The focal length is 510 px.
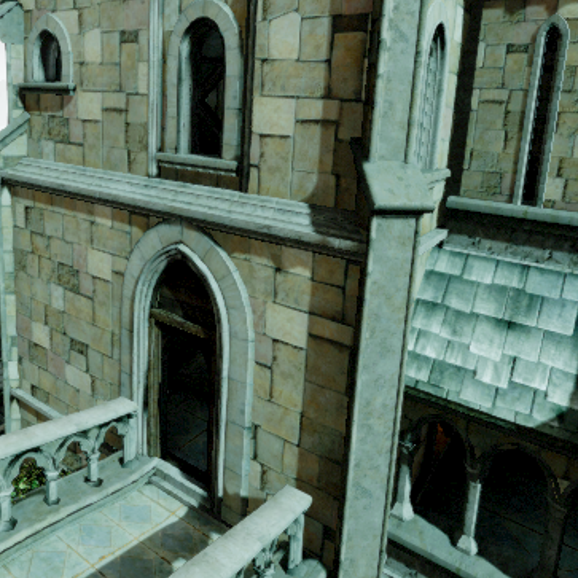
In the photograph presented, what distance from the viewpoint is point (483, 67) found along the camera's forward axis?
7.03 meters

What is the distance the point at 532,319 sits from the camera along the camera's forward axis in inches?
278

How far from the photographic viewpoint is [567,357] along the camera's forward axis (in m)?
6.75

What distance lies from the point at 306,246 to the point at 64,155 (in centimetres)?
515

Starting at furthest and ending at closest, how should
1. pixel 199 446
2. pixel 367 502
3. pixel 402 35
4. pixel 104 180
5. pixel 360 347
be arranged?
pixel 199 446, pixel 104 180, pixel 367 502, pixel 360 347, pixel 402 35

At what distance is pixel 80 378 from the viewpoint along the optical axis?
9.36 m

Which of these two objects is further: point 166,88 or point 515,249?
point 515,249

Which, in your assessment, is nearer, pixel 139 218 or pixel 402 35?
pixel 402 35

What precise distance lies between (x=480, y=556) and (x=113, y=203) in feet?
23.7

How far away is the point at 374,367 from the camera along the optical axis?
238 inches

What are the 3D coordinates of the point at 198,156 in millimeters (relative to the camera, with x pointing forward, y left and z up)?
(6960, 1299, 1898)

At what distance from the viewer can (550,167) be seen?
23.0 feet

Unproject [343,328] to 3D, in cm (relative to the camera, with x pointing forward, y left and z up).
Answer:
(620, -61, -41)

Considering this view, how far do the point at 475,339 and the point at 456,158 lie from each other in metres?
2.71

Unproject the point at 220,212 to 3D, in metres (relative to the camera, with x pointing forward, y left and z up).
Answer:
(6.66, 0.92, 1.05)

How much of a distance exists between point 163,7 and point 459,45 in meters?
4.32

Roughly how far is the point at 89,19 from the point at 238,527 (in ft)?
24.4

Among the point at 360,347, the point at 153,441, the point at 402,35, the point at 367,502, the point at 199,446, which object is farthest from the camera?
the point at 199,446

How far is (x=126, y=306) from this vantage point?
26.6ft

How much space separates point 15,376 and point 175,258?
563 cm

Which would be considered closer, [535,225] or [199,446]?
[535,225]

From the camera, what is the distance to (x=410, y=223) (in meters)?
5.53

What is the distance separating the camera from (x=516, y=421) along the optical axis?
6696 millimetres
